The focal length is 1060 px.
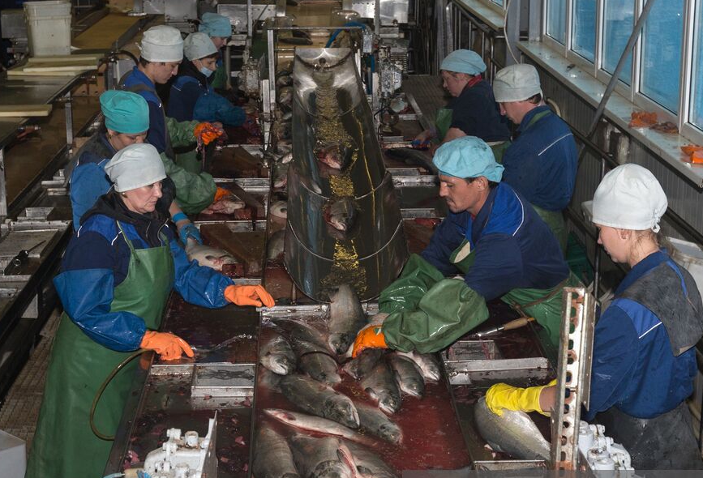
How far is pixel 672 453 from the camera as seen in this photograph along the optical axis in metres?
3.41

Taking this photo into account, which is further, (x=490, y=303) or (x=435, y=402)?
(x=490, y=303)

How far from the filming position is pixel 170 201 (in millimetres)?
4380

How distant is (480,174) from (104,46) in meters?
4.01

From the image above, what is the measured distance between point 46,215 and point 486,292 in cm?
297

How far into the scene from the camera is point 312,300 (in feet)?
13.7

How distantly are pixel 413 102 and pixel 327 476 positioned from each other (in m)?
5.76

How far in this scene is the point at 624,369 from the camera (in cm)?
311

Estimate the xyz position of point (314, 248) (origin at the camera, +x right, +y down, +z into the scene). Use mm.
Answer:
(-161, 40, 4603)

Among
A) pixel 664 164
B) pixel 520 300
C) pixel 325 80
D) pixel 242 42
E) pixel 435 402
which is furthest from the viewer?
pixel 242 42

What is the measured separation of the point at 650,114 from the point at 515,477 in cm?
333

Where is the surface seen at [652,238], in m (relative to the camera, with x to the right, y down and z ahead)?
(0.94, 0.00, 3.32)

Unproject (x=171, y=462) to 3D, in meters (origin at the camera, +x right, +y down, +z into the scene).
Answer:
(-0.40, 0.49, 2.33)

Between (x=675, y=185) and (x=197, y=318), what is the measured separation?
8.01 ft

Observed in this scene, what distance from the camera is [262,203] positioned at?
5761 millimetres

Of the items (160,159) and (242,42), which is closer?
(160,159)

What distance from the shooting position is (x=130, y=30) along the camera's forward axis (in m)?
8.06

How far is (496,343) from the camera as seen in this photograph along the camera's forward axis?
3878 mm

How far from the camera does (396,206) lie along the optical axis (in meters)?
5.08

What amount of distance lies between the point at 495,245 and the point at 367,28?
11.0 feet

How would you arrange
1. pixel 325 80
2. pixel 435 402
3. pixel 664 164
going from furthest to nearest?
pixel 325 80 → pixel 664 164 → pixel 435 402

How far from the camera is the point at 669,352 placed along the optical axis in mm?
3177

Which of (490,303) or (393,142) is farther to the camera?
(393,142)
